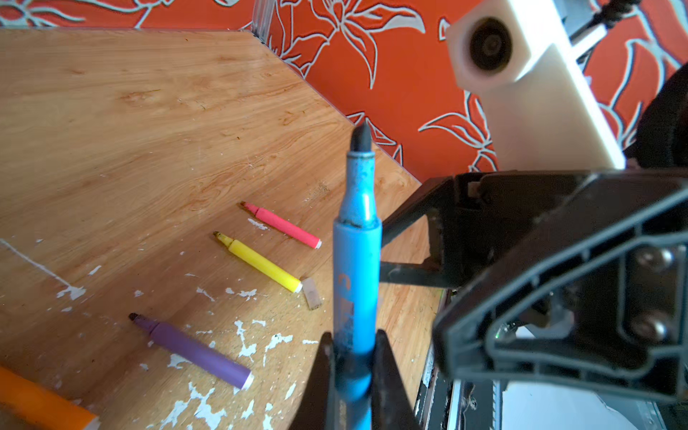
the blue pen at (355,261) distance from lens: 7 cm
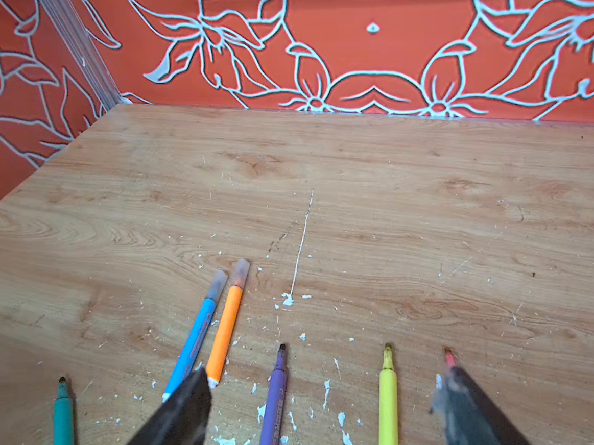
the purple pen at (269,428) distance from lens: 31 cm
